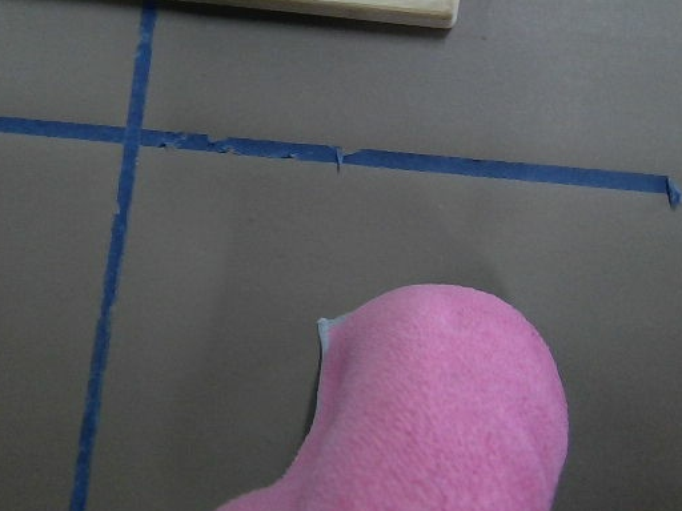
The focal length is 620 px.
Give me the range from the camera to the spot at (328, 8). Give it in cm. approximately 35.0 cm
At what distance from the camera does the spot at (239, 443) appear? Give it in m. approximately 0.357 m
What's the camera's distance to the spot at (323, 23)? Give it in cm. approximately 36.1 cm
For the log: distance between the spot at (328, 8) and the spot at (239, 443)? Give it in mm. approximately 255 mm
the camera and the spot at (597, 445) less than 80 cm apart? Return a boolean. true
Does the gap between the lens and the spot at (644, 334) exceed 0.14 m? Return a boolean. true
